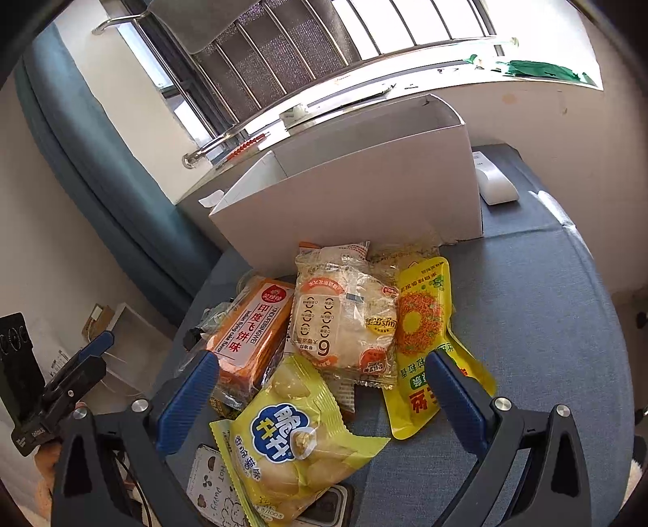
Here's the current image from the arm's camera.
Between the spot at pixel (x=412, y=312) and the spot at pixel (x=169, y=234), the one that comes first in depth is the spot at pixel (x=412, y=312).
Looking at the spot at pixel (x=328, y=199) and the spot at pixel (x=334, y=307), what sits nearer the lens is the spot at pixel (x=334, y=307).
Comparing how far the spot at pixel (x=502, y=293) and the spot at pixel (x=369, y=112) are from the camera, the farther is the spot at pixel (x=369, y=112).
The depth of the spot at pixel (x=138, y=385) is 77.6 cm.
